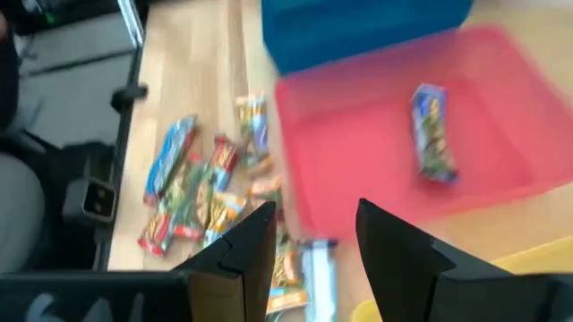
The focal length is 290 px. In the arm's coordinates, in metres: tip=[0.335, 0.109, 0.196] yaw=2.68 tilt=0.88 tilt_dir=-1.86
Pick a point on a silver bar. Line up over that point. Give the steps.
Silver bar: pixel (313, 267)
Going straight down, the gripper lands at: (342, 278)
Offset right in the image ≈ -0.025 m
Offset up in the image ≈ 0.008 m
Image right, in the arm's axes = (cos(yaw), sin(yaw)) = (cos(2.68), sin(2.68)) = (-0.895, 0.445)
Image up, in the arm's axes = (-sin(yaw), cos(yaw)) = (-0.445, -0.895)
Move = offset right * image right + offset up * image up = -0.025 * (-0.895, 0.445) + 0.008 * (-0.445, -0.895) = (0.019, -0.018) m
New position = tip + move = (0.335, 0.109) + (0.019, -0.018) = (0.354, 0.091) m
Distance to move = sqrt(0.019^2 + (-0.018)^2) = 0.026 m
Already lined up (within 0.02 m)? 0.026 >= 0.02, so no
